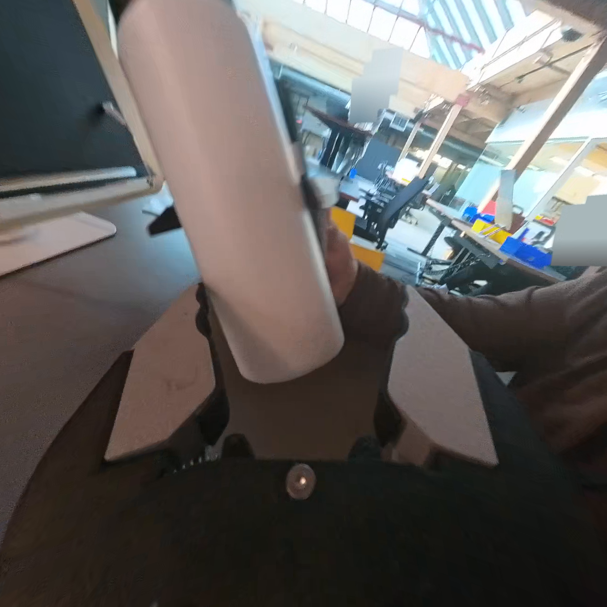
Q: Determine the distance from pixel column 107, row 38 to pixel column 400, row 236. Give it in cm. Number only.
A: 483.5
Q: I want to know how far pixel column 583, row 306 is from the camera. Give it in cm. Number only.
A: 29.4
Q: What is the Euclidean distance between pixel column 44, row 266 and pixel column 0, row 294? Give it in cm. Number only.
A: 5.6
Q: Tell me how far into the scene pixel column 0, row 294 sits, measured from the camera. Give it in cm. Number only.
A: 23.8
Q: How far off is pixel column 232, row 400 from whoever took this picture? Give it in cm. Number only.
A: 23.1
